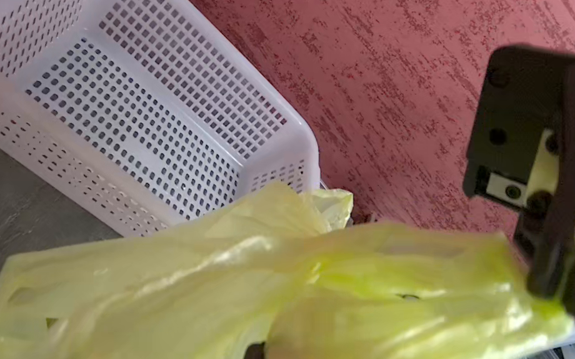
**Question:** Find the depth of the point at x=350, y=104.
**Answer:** 75.9 centimeters.

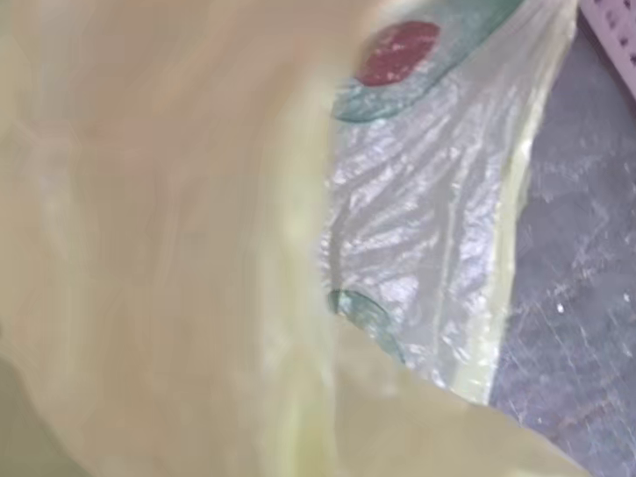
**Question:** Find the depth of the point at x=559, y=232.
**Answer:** 29.5 centimeters.

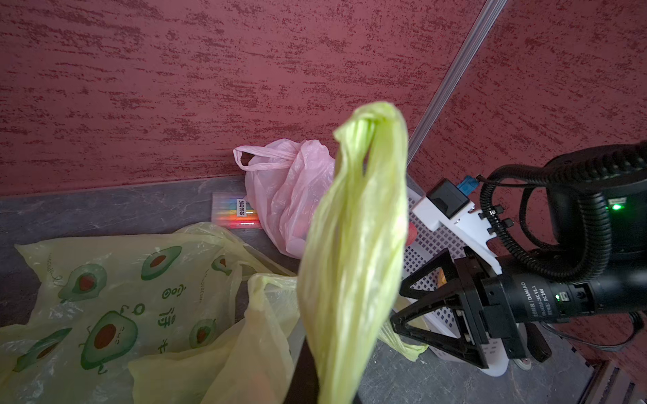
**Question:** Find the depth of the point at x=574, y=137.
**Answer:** 54.0 centimeters.

